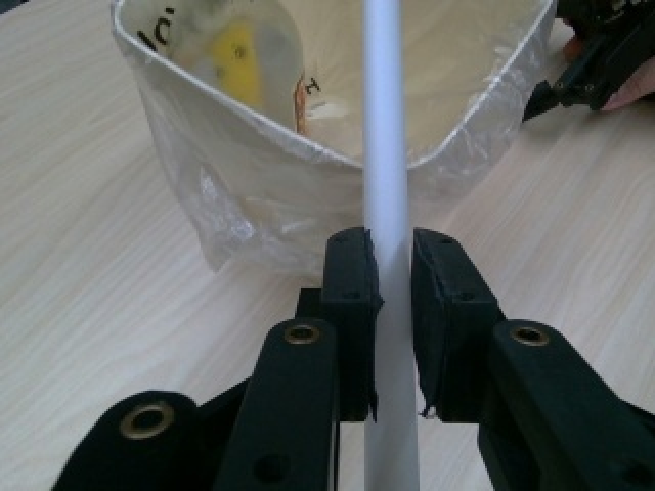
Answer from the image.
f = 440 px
**Estimate the camera's range to the surface at x=119, y=187. In inches, please. No need to be exact.**
13 inches

**Which of the surface at x=377, y=107 and the surface at x=84, y=148 is the camera farther from?**
The surface at x=84, y=148

**Estimate the camera's range to the surface at x=340, y=68. In inches, please. No need to be exact.**
13 inches

**Are the camera and the surface at x=451, y=250 separated by more than 1.9 inches?**
Yes

**Tell me how far it is between the surface at x=119, y=187 and the surface at x=377, y=107. In inches, please. No need to be exact.**
10 inches

**Does the surface at x=647, y=174 lie farther from the camera than the surface at x=338, y=281?**
Yes

**how far away is the surface at x=451, y=250 from the surface at x=338, y=281
In inches, please. No need to be exact.**
1 inch

